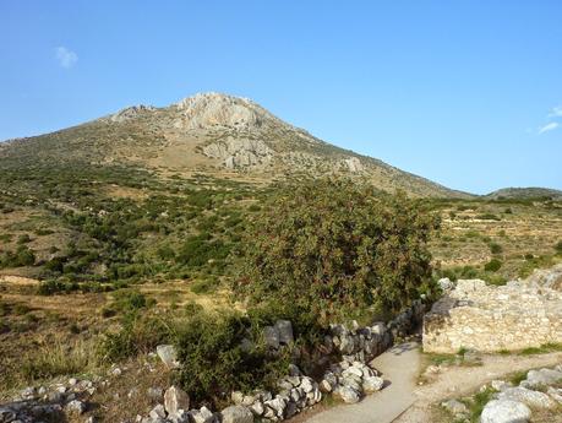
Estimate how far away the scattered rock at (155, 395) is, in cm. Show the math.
Opposite edges: (146, 393), (163, 393)
True size ≈ 37.8 cm
Apparent size = 163 − 146 = 17 px
Focal length ≈ 500 px
Distance from the camera = focal length × true size ÷ apparent size = 500 × 37.8 ÷ 17 = 1111.8 cm
